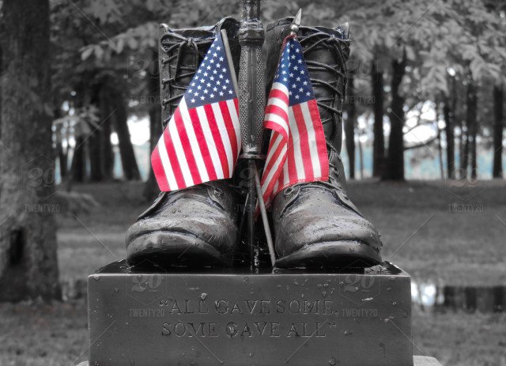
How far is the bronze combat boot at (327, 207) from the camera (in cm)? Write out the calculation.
Endpoints: (287, 17), (319, 269)
True size ≈ 27.0 cm
Size in the image = √((319 - 287)² + (269 - 17)²) = 254 px
Focal length ≈ 1150 px
Distance = focal length × true size / size in the image = 1150 × 27.0 / 254 = 122.2 cm
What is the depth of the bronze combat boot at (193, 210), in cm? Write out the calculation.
Endpoints: (182, 29), (182, 267)
True size ≈ 25.0 cm
Size in the image = 267 - 29 = 238 px
Distance = focal length × true size / size in the image = 1150 × 25.0 / 238 = 120.8 cm
